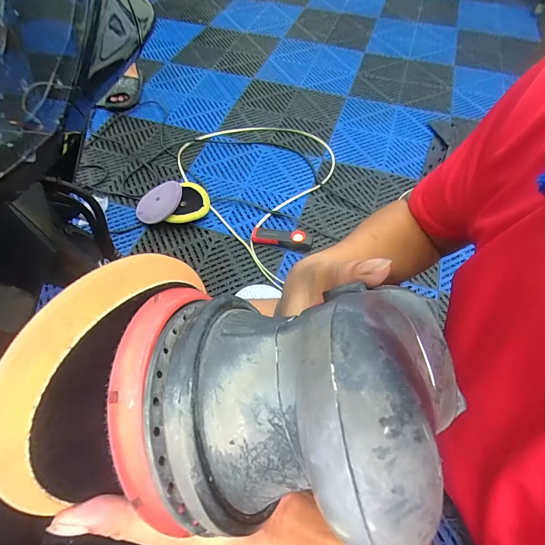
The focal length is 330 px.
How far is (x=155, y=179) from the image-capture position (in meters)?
1.038

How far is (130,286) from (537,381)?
0.240m

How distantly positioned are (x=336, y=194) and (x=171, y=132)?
0.622m

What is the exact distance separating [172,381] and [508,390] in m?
0.222

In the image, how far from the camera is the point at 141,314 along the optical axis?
15.8 centimetres

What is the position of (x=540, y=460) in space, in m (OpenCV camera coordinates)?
(0.160, 0.113, 0.194)

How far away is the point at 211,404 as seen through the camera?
0.126 meters

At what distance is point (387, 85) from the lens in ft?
4.279

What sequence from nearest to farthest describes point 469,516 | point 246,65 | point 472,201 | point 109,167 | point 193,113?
point 472,201
point 469,516
point 109,167
point 193,113
point 246,65

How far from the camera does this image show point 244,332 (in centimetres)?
14.7

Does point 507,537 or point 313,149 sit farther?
point 313,149

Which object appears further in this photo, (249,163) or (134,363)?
(249,163)

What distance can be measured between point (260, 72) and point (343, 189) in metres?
0.691

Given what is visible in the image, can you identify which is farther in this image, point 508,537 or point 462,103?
point 462,103

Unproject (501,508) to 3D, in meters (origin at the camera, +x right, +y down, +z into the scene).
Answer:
(0.166, 0.171, 0.236)

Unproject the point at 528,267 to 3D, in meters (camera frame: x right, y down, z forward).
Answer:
(0.159, -0.003, 0.201)

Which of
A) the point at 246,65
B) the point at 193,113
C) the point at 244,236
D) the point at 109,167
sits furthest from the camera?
the point at 246,65

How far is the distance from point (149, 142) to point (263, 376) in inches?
46.68

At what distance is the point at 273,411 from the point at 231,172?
1.022 meters

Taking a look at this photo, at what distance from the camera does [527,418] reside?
20.5cm

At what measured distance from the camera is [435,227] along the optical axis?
1.113 feet

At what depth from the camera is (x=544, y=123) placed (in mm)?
194

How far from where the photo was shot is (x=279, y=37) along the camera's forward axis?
1.442m
